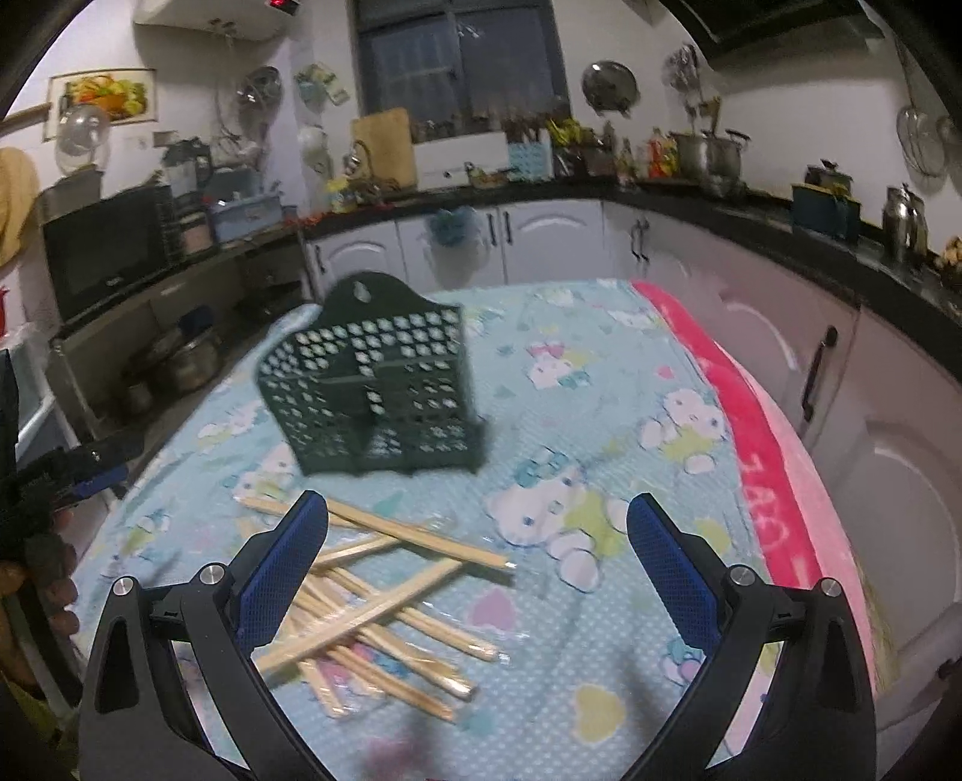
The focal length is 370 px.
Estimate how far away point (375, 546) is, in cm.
23.8
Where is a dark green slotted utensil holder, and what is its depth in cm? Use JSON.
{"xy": [368, 388], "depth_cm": 27.2}
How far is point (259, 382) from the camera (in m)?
0.273
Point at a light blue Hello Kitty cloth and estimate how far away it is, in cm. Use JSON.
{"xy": [599, 410], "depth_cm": 34.9}
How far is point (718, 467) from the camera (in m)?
0.260
